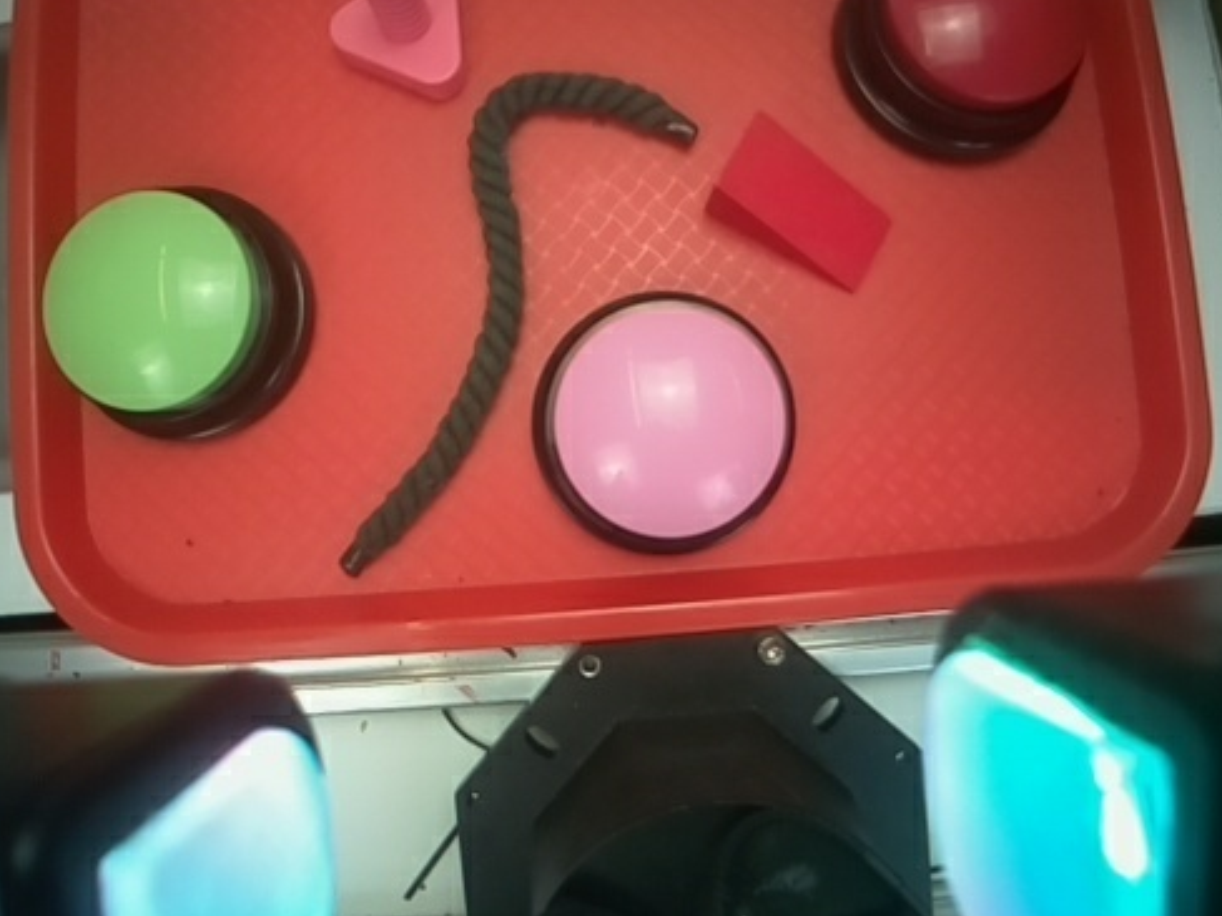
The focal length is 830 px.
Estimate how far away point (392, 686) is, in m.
0.28
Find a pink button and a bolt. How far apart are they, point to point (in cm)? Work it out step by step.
Pink button: at (666, 422), depth ≈ 25.4 cm
Bolt: at (397, 13), depth ≈ 27.2 cm
Gap in the image plane ≈ 16.3 cm
Depth gap = 27.2 - 25.4 = 1.8 cm
Straight-line distance = sqrt(gap in the image plane^2 + depth gap^2) = sqrt(16.3^2 + 1.8^2) = 16.4 cm
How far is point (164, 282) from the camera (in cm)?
26.0
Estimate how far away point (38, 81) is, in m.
0.28
